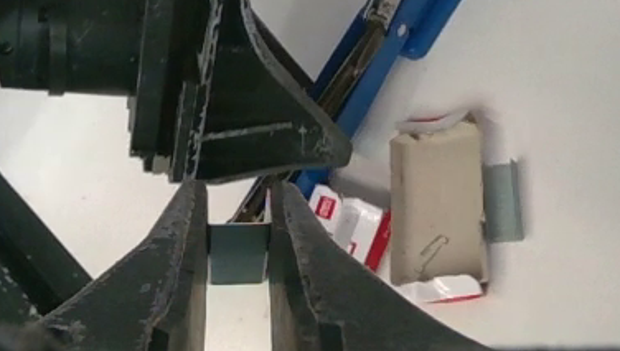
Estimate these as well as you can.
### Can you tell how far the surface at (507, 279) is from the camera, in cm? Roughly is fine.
30 cm

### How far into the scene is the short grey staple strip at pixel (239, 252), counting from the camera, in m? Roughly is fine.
0.14 m

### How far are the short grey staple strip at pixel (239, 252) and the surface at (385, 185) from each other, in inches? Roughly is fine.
8 in

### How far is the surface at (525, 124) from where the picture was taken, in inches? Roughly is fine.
12 in

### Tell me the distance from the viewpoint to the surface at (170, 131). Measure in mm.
280 mm

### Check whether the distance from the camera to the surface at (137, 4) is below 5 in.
no

